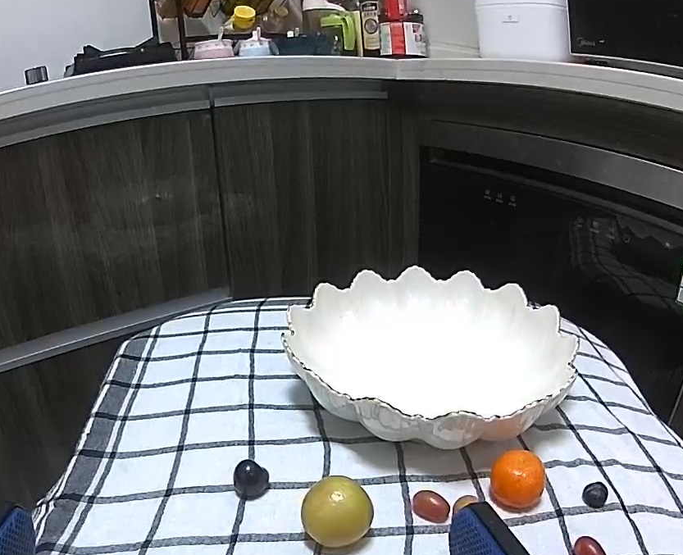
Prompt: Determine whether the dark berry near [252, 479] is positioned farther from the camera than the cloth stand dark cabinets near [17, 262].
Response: Nope

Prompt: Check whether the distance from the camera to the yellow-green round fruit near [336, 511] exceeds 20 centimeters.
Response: Yep

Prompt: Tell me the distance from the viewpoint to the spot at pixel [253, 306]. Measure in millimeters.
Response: ~668 millimeters

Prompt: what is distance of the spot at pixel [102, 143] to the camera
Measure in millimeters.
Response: ~665 millimeters

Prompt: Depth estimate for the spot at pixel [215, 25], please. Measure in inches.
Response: ~45.7 inches

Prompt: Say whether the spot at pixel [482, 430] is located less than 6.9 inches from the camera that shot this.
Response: Nope

